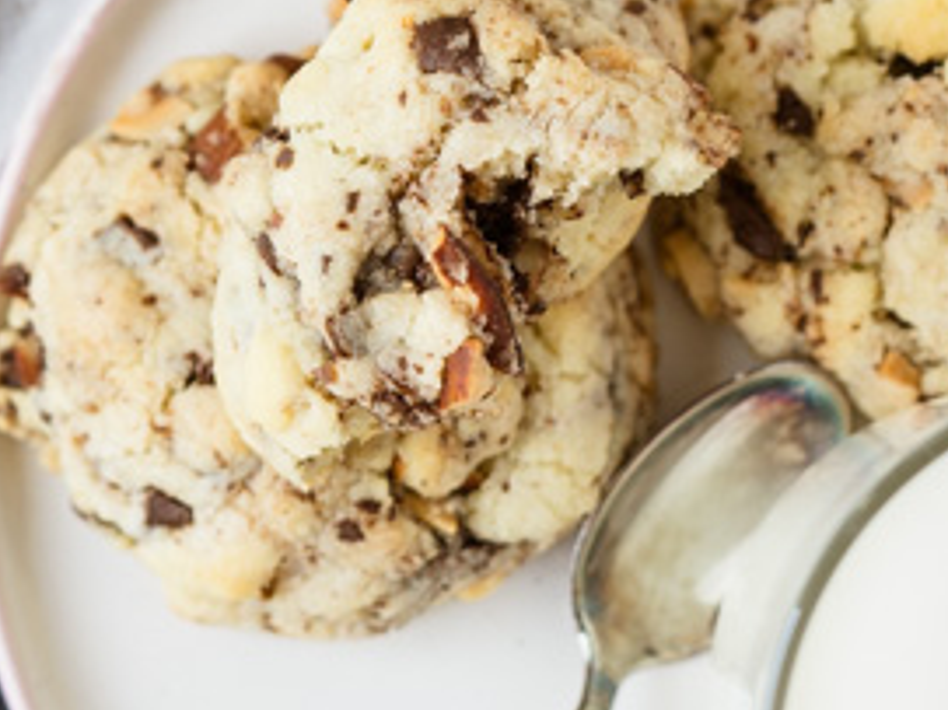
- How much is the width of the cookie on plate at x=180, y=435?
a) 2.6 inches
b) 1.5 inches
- a
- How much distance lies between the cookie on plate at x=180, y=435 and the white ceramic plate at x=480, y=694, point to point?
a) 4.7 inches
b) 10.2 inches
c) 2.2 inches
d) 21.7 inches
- c
